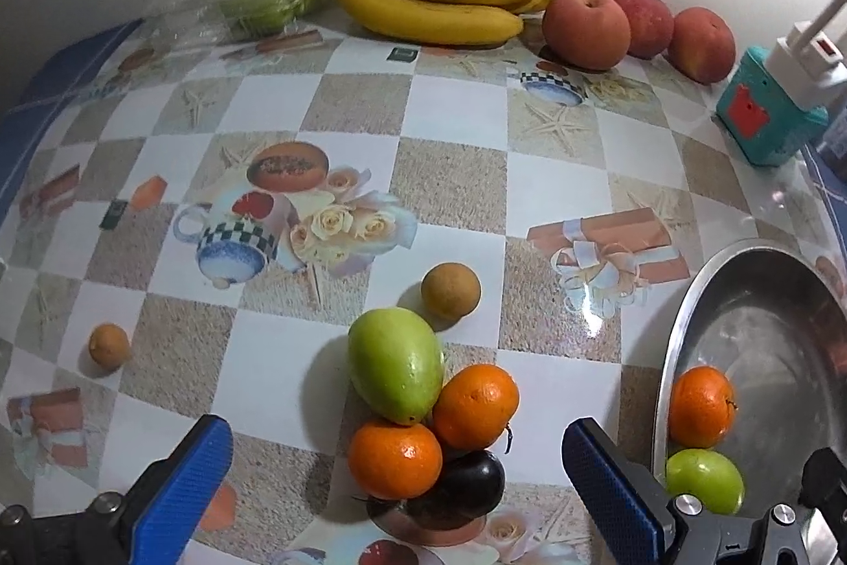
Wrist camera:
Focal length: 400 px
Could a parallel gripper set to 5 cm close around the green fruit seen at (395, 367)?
yes
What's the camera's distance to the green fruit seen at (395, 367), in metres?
That's 0.15 m.
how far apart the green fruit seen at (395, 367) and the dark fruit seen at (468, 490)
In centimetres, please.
~6 cm
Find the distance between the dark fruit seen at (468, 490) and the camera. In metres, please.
Close to 0.14 m.
